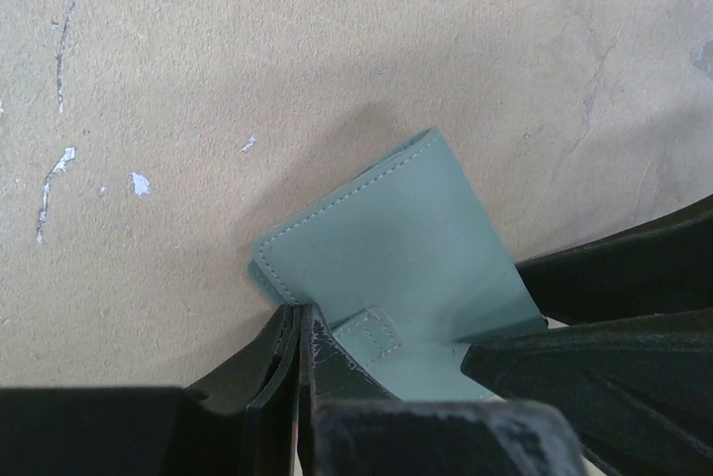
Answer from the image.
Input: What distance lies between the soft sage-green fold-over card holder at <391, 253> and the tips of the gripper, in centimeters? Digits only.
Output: 3.8
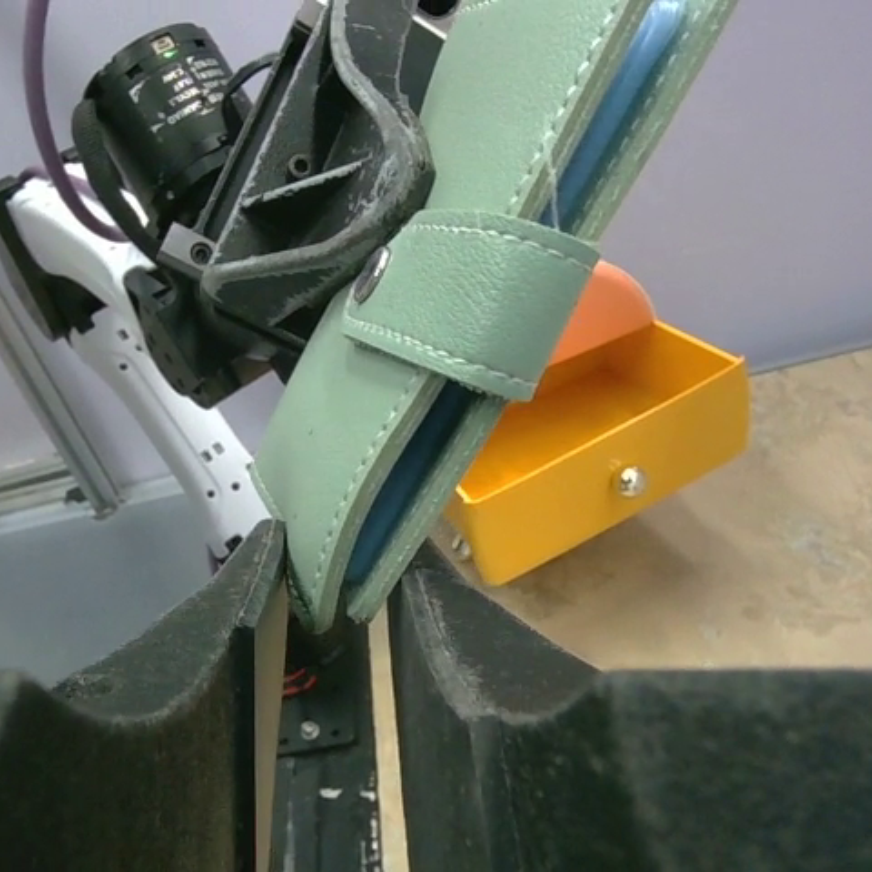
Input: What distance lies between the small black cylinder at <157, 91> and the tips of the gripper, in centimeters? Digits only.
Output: 19.6
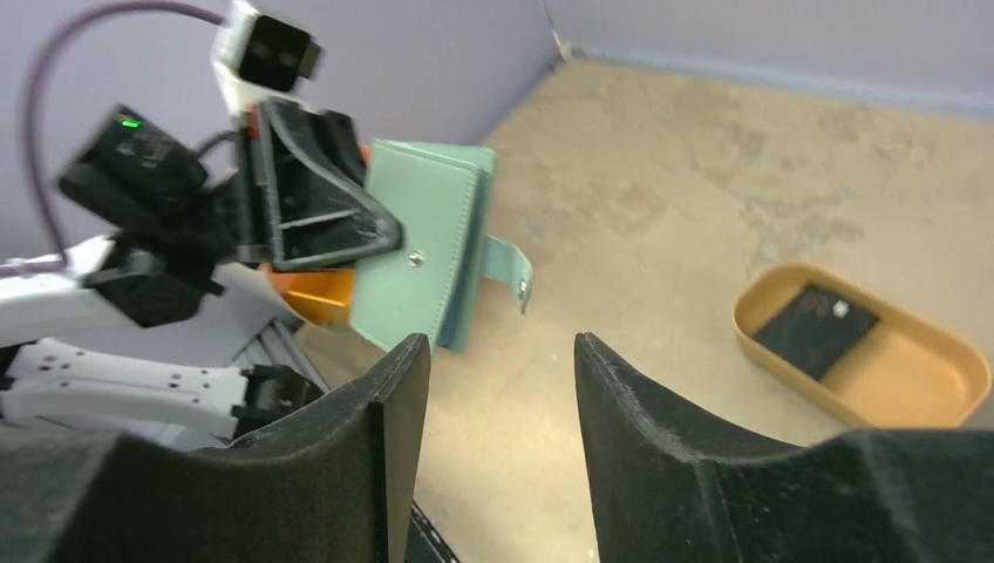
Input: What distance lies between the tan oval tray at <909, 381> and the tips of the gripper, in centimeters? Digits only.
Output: 44.5
